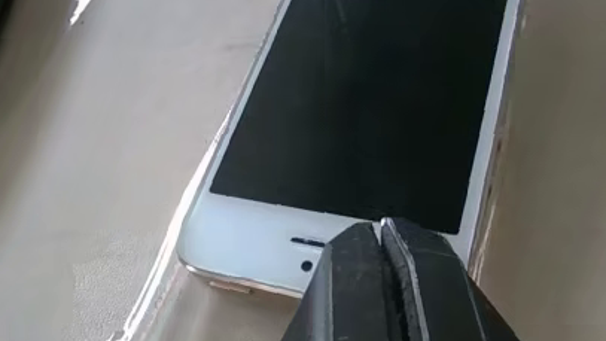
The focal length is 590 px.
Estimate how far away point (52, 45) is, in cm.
18.2
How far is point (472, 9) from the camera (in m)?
0.135
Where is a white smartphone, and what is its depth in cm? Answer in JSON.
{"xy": [362, 119], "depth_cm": 12.6}
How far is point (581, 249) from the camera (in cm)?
10.7
